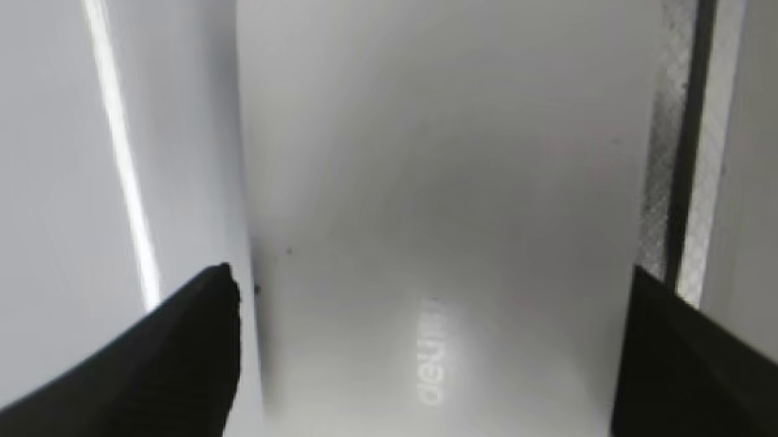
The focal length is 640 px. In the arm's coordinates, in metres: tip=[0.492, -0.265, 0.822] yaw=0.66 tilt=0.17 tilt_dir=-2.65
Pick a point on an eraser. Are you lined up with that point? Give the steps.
Eraser: pixel (445, 205)
Where the gripper would land: (413, 303)
Offset right in the image ~ 0.008 m
Offset up in the image ~ 0.028 m
Image right, in the arm's axes = (cos(yaw), sin(yaw)) = (cos(0.66), sin(0.66)) = (0.790, 0.613)
Image up, in the arm's axes = (-sin(yaw), cos(yaw)) = (-0.613, 0.790)
Move = offset right * image right + offset up * image up = 0.008 * (0.790, 0.613) + 0.028 * (-0.613, 0.790) = (-0.011, 0.027) m
Goal = tip + move = (0.492, -0.265) + (-0.011, 0.027) = (0.481, -0.238) m
Distance to move = sqrt((-0.011)**2 + 0.027**2) = 0.029 m
Lined up (within 0.02 m)? 0.029 >= 0.02, so no
